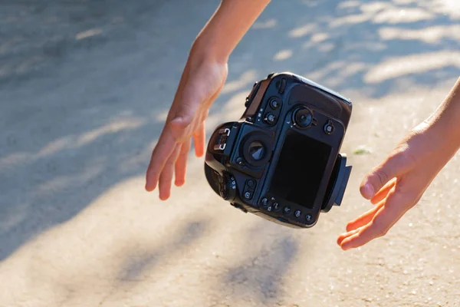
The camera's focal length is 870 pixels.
Range to the camera lcd screen seen at (300, 169)? A rough figure will do. -> 870 millimeters
The digital camera seen at (283, 152) and the spot at (149, 196): which is further from the camera? -> The spot at (149, 196)
Report the point-to-point distance between the spot at (212, 52) and the digital camera seen at (283, 152). A rough figure will do. -> 135 millimeters
I want to know how far the spot at (212, 52) is from the camera. A rough figure will do. -> 917 millimeters
What's the camera's distance to the spot at (230, 31)? A rough figure will do. -> 924 millimeters
Any idea how far the spot at (228, 18) is from the camera lcd screen seen at (300, 169)? A rough figure will do. -> 180 millimeters
Estimate the distance between the camera and the spot at (228, 18). A rough figure will do. -> 920 millimeters
